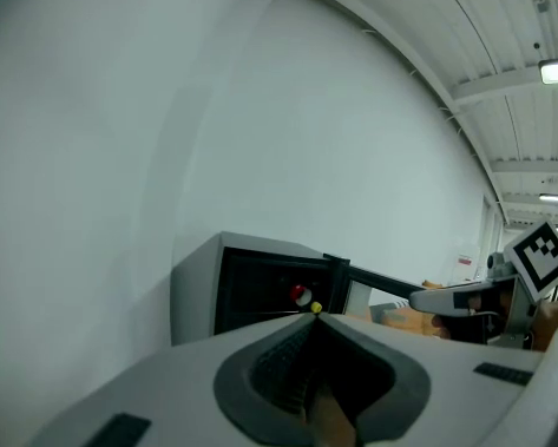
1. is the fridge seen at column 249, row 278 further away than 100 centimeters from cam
no
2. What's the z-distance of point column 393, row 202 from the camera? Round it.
I'd estimate 110 centimeters.
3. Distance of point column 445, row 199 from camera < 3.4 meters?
yes
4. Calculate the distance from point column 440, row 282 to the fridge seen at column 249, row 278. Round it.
That's roughly 225 centimeters.
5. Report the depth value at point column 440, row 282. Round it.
I'd say 150 centimeters.
